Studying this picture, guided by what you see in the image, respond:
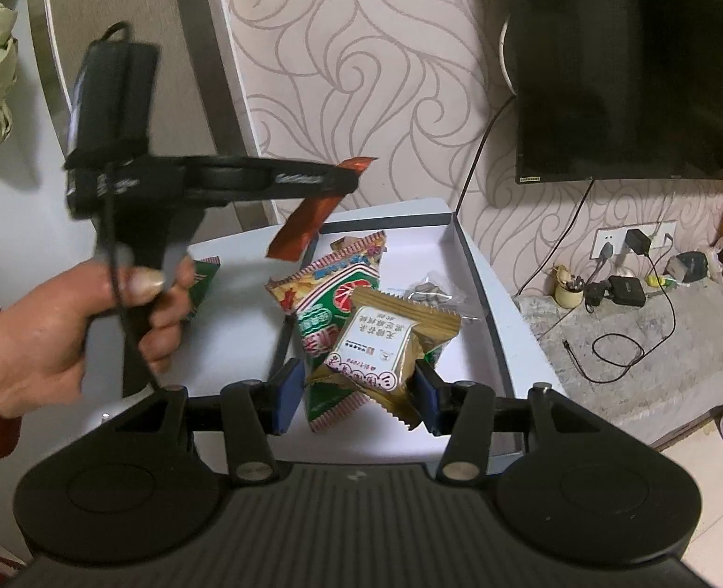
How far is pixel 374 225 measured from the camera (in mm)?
419

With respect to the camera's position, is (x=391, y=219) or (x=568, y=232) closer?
(x=391, y=219)

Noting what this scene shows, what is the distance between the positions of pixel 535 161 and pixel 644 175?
307 mm

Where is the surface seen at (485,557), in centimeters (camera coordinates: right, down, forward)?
(1.7, 3.6, 3.6)

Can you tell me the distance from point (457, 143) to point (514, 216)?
210 millimetres

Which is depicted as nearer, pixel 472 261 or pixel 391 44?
pixel 472 261

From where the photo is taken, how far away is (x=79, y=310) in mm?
118

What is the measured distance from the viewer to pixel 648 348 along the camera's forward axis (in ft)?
2.04

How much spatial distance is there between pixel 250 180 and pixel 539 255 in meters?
0.77

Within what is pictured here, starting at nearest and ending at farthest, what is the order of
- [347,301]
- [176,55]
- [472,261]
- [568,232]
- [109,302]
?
[109,302] < [347,301] < [472,261] < [176,55] < [568,232]

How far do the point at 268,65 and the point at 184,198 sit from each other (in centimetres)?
49.0

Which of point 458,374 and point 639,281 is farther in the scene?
point 639,281

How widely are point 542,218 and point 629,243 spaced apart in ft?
0.98

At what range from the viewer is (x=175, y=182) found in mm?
123

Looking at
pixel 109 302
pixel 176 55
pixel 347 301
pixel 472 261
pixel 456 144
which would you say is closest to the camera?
pixel 109 302

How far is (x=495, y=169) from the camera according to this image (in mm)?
618

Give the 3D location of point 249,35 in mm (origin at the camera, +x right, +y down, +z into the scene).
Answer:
(-183, -422, 438)

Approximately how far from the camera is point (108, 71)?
8.5cm

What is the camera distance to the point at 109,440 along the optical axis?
55mm

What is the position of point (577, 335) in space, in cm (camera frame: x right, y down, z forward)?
(50.8, 10.0, 71.1)

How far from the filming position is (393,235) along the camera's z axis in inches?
16.58

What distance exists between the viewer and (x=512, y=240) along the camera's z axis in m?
0.72

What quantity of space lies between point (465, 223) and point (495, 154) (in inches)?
6.21
